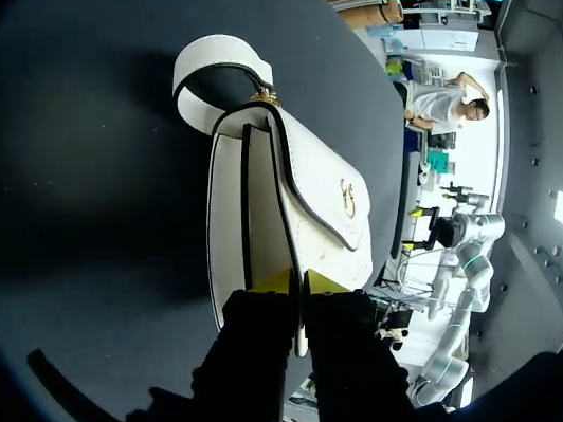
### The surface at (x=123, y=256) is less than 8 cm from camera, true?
nope

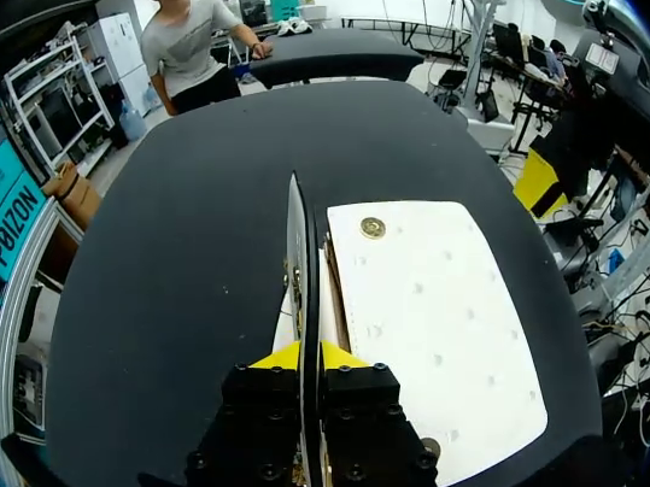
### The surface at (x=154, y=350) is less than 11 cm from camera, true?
nope

